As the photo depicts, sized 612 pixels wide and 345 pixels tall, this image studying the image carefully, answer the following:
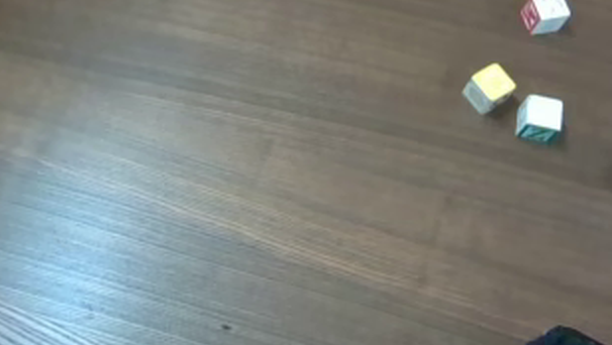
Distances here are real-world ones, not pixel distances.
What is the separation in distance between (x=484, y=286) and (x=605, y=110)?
21.6 centimetres

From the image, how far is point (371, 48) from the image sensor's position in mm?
654

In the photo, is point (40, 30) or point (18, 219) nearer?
point (18, 219)

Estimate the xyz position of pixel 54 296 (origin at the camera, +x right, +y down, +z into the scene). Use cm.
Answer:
(-21.8, 10.8, 54.2)

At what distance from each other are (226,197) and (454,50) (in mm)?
273

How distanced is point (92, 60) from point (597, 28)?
1.680ft

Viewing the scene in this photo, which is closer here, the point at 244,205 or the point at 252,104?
the point at 244,205

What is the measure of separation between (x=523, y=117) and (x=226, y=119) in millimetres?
272

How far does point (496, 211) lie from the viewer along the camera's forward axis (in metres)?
0.599

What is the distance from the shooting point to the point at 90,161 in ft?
1.933

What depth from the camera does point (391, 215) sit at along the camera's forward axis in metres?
0.591

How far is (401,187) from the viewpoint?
1.971 feet

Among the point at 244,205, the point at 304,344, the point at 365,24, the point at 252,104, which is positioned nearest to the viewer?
the point at 304,344

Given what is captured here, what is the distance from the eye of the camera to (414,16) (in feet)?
2.199

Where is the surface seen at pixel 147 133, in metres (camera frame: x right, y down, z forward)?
(-0.152, -0.037, 0.603)

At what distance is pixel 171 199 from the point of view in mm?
581

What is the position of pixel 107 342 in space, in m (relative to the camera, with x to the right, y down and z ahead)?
(-0.167, 0.142, 0.532)

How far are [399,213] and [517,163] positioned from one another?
0.400 ft

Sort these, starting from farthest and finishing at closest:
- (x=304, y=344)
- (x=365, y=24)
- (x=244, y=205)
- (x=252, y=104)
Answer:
(x=365, y=24) → (x=252, y=104) → (x=244, y=205) → (x=304, y=344)

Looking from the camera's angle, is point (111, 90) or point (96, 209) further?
point (111, 90)

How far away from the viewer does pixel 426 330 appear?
55.7cm

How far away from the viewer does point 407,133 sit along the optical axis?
621 millimetres

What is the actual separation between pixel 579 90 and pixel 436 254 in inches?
8.81
